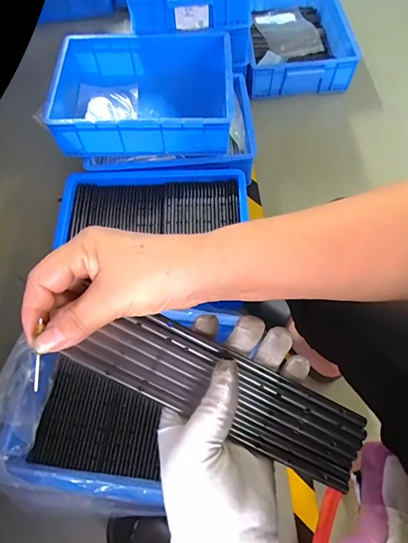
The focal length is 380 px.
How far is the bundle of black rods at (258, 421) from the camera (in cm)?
26.5
